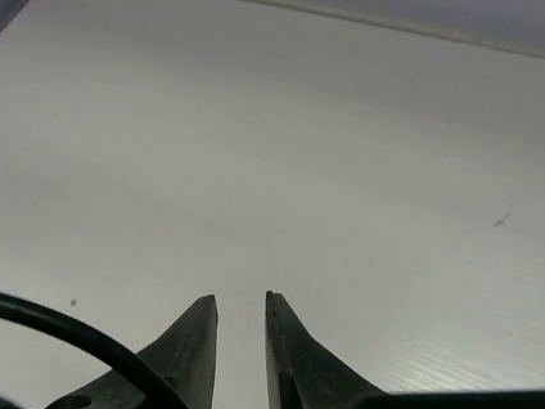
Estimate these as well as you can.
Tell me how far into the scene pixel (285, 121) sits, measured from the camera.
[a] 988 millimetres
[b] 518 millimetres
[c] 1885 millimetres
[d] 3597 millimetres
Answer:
b
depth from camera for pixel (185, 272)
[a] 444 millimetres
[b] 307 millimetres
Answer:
a
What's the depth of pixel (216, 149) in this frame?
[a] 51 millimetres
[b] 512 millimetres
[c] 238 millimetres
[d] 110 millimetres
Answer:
b
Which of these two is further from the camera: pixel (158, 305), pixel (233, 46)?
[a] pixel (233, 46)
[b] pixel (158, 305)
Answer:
a
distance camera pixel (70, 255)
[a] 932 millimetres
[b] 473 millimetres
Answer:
b
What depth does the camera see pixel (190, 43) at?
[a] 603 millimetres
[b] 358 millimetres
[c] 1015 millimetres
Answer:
a
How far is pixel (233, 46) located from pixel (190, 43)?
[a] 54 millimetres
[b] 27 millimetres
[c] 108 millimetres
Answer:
a
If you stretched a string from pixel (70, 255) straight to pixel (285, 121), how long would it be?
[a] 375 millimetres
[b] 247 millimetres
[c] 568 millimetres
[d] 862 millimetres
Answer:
b
